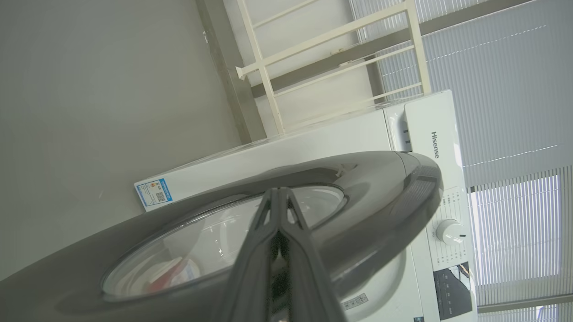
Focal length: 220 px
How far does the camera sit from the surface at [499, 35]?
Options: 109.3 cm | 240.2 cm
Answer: 109.3 cm
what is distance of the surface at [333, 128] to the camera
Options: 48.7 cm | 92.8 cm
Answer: 48.7 cm
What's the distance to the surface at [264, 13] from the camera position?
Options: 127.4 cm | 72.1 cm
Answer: 127.4 cm
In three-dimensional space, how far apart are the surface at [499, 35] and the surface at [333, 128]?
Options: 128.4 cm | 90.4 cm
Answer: 128.4 cm
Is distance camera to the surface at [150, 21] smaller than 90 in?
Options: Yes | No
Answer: Yes
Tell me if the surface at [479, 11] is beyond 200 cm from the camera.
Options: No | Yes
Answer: No
